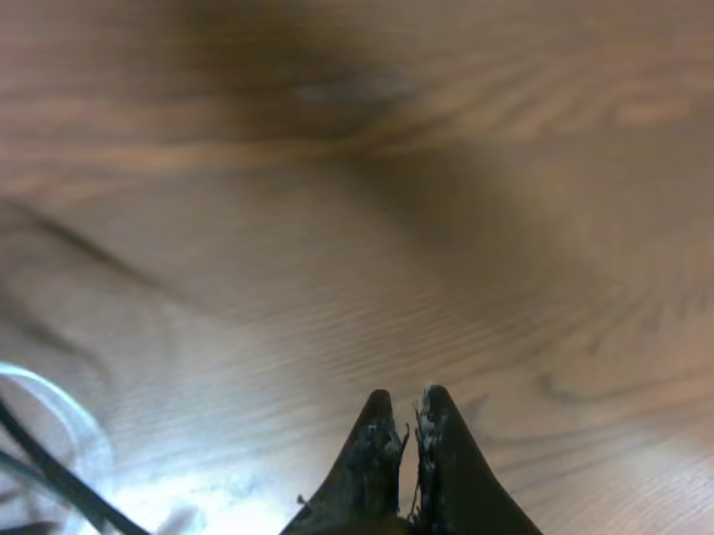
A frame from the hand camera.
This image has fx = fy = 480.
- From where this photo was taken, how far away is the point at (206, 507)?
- 281 mm or so.
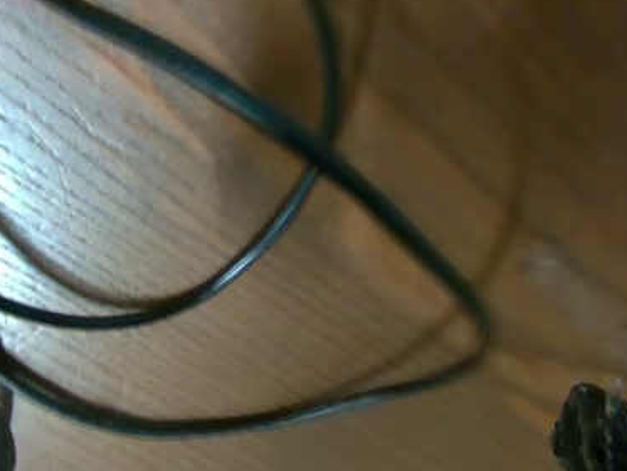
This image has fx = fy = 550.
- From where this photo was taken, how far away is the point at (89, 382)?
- 177 mm or so.
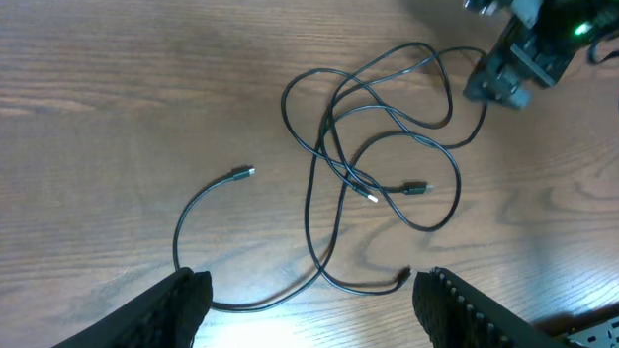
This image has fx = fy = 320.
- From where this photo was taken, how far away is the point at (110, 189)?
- 356 mm or so.
